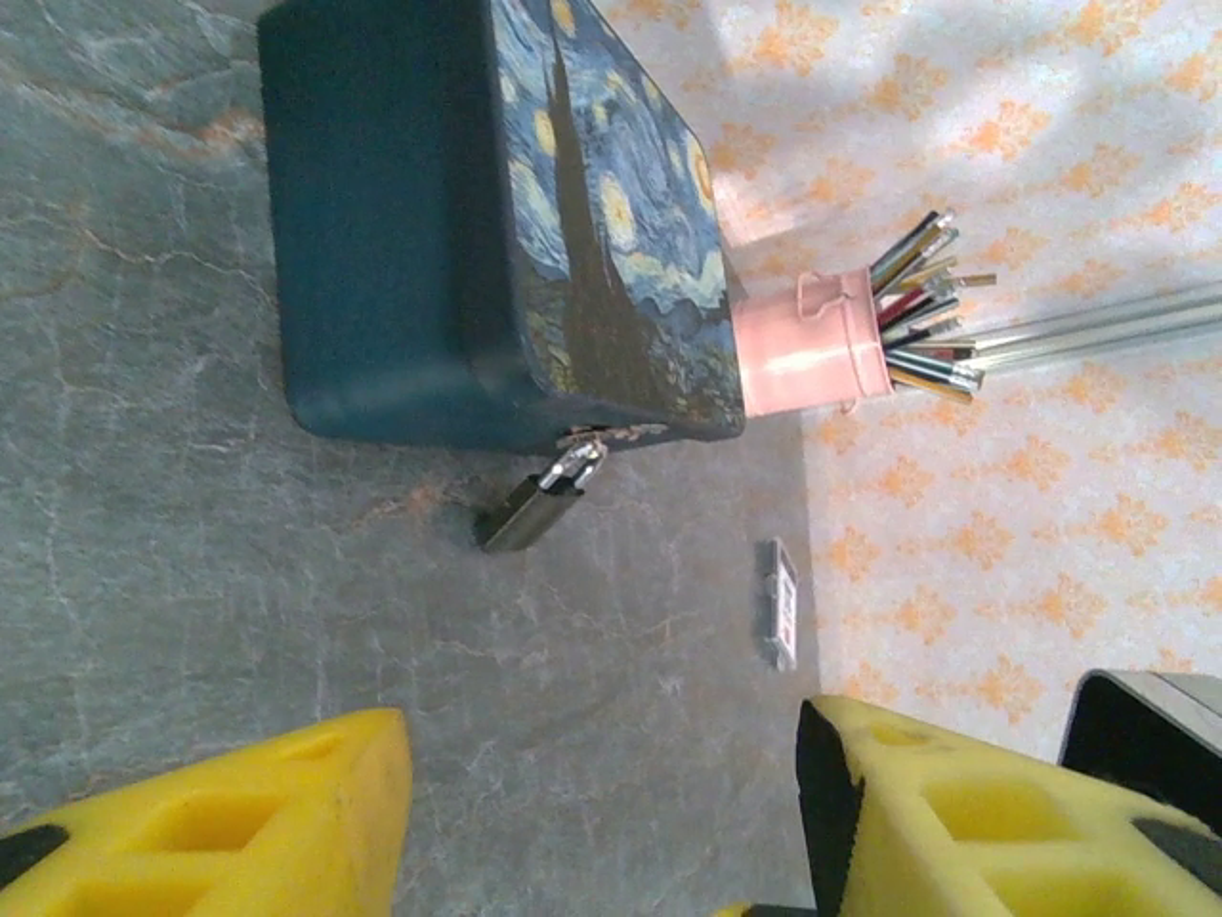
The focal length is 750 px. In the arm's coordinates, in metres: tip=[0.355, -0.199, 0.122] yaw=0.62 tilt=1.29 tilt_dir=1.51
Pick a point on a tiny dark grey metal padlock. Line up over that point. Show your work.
Tiny dark grey metal padlock: at (537, 505)
Spot straight below the gripper: (76, 748)
Error right in the picture: about 0.115 m
Error up in the picture: about 0.078 m
Picture right, in the arm's axes = (cos(yaw), sin(yaw)) = (cos(0.62), sin(0.62)) = (0.814, 0.581)
Picture up, in the arm's axes = (-sin(yaw), cos(yaw)) = (-0.581, 0.814)
Move = error right * picture right + error up * picture up = 0.115 * (0.814, 0.581) + 0.078 * (-0.581, 0.814) = (0.048, 0.130) m
Goal = tip + move = (0.355, -0.199) + (0.048, 0.130) = (0.403, -0.069) m
Distance to move = sqrt(0.048^2 + 0.130^2) = 0.139 m
Lined up before moving (within 0.02 m)? 0.139 >= 0.02, so no
